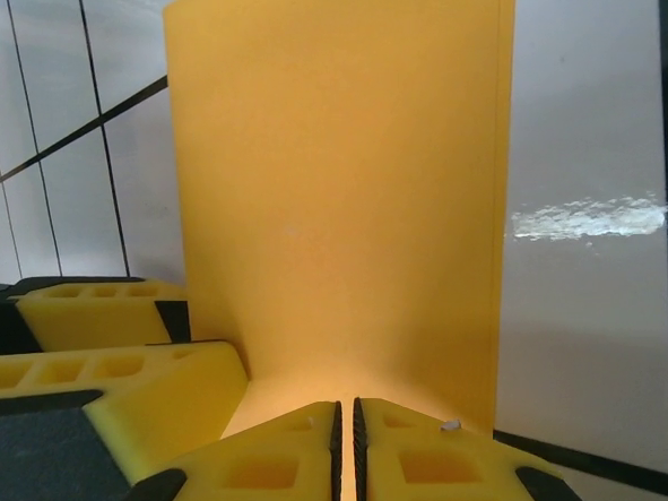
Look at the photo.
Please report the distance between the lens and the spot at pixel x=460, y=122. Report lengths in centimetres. I'd estimate 8.5 cm.
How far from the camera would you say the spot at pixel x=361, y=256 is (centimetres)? Estimated at 10.5 cm.
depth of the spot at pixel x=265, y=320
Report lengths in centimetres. Looks like 12.4 cm.
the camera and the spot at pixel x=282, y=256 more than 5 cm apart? Yes.
